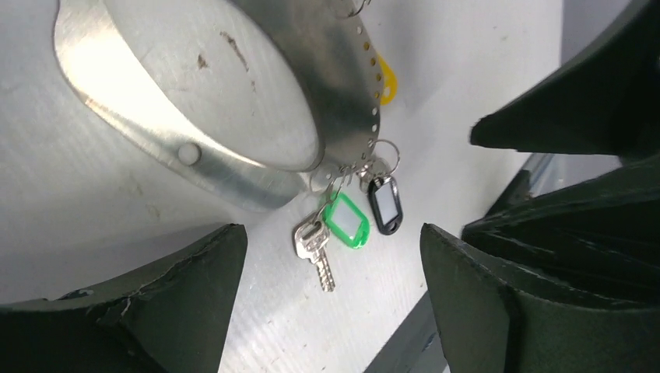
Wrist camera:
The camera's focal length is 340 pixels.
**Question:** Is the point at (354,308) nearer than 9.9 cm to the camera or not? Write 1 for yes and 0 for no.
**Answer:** 0

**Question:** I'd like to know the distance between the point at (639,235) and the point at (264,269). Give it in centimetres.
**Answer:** 15.8 cm

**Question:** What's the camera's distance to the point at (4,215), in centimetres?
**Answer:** 10.9 cm

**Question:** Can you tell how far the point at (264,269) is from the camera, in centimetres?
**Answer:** 17.8 cm

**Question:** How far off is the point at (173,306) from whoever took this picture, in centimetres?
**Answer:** 8.5 cm

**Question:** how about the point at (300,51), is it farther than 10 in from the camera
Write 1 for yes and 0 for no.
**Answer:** 0

